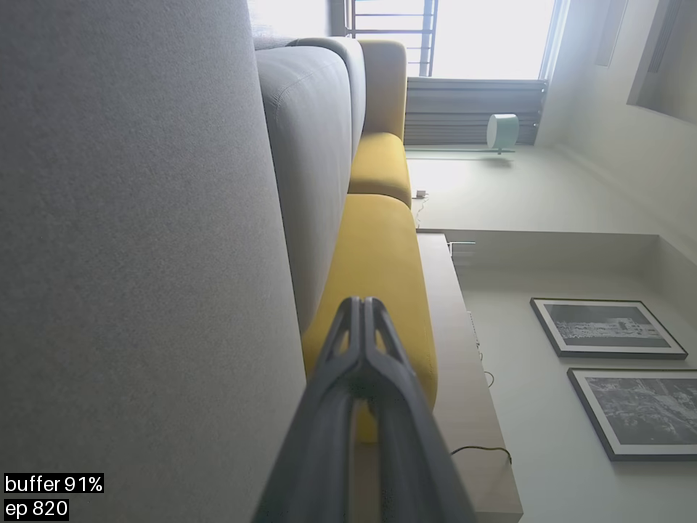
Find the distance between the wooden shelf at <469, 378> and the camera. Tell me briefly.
Looks like 1.19 metres.
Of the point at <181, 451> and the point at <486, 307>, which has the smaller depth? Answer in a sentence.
It's the point at <181, 451>.
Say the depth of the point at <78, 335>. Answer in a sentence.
Its depth is about 0.15 metres.
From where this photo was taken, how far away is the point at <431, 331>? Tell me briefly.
Maybe 1.00 metres.
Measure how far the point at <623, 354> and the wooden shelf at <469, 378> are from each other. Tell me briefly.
Just about 0.92 metres.
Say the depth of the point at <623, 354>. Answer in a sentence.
It's roughly 1.55 metres from the lens.
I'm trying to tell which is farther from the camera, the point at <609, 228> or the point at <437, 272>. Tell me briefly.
The point at <609, 228>, by depth.
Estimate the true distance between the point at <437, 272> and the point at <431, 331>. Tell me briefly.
0.76 metres or so.
